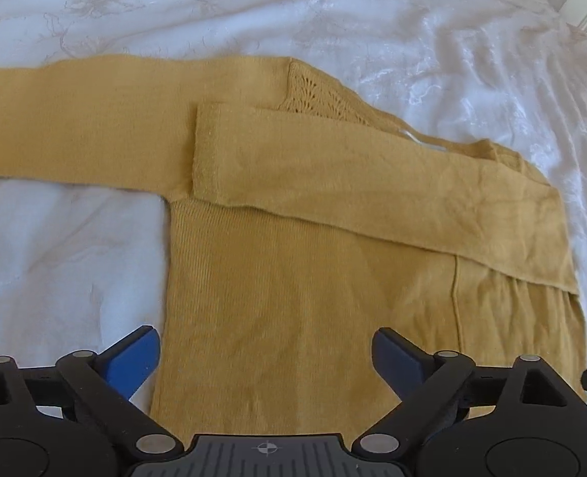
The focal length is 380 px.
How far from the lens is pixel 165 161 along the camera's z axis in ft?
0.799

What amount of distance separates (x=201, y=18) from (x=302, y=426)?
0.373m

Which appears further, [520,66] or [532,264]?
[520,66]

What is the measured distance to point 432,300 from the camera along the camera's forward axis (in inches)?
10.30

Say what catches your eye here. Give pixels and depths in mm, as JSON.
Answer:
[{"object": "mustard yellow knit sweater", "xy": [311, 293], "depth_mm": 237}, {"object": "white bedspread", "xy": [16, 272], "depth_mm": 179}]

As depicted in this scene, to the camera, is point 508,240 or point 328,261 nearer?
point 328,261

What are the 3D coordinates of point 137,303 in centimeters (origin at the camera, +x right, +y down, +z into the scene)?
(-8.8, 3.7, 20.0)

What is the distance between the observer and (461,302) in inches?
10.57

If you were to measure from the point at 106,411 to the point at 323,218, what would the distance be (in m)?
0.212

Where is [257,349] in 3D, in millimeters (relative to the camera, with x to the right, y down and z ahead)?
(-20, 64, 210)

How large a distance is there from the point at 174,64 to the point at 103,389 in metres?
0.289

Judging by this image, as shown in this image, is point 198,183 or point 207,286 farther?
point 198,183

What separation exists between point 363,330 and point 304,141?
0.149 meters

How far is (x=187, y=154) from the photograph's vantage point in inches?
9.94

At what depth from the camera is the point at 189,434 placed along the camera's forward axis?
173 millimetres

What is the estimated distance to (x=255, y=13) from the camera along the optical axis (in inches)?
14.18

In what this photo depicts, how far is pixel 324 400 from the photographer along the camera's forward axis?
206 millimetres

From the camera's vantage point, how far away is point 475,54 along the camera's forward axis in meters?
0.522
